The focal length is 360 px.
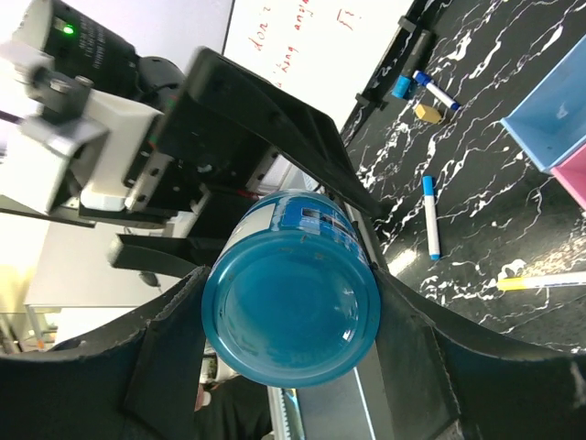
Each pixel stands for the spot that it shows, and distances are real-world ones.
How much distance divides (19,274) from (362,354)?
3.917m

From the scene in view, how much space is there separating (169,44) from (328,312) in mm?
750

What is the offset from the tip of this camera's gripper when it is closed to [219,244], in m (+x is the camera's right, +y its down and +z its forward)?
(-0.054, -0.005, 0.110)

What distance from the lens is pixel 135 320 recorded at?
0.087 metres

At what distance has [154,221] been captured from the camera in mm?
237

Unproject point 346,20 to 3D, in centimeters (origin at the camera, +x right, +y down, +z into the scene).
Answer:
(8.5, -34.6, 60.7)

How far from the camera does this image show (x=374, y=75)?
65.5cm

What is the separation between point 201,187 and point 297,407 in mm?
763

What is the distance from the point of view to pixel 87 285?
2.451 meters

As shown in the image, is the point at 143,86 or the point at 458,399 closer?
the point at 458,399

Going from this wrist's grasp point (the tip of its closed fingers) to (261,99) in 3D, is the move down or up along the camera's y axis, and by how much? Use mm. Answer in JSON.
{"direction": "up", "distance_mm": 81}

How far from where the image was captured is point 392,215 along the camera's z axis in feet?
1.983

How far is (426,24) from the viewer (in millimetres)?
569

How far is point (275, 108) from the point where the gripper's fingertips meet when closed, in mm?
86

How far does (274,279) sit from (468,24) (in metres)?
0.534

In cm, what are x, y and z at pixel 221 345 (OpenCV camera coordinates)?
(-2.7, 4.3, 12.6)

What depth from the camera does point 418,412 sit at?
88 mm

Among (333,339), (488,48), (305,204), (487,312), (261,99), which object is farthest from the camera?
(488,48)

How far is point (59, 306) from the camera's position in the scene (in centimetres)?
243.2

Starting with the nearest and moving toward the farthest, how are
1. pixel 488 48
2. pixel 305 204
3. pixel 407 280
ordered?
pixel 305 204 < pixel 488 48 < pixel 407 280

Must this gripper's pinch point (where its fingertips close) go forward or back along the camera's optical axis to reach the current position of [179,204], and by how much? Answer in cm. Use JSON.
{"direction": "forward", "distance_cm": 8.7}

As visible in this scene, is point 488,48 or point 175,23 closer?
point 488,48

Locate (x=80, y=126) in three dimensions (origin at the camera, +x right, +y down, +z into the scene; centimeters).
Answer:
(-9.8, -4.4, 16.0)

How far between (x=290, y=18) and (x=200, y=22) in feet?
0.596

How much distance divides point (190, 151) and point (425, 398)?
170 mm

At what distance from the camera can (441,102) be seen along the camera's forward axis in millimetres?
525
